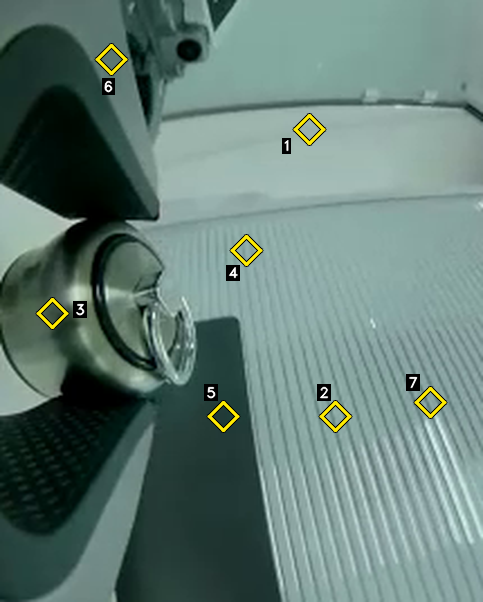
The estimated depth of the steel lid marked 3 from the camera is eight centimetres.
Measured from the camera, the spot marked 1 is one hundred seventy-six centimetres away.
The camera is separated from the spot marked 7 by fifty-one centimetres.
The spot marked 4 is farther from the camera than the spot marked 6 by seventy-seven centimetres.
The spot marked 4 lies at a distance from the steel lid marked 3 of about seventy-six centimetres.
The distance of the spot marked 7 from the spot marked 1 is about one hundred sixty-nine centimetres.
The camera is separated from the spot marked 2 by fifty-three centimetres.
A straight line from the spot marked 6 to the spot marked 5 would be fifty-two centimetres long.
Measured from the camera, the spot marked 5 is fifty-three centimetres away.
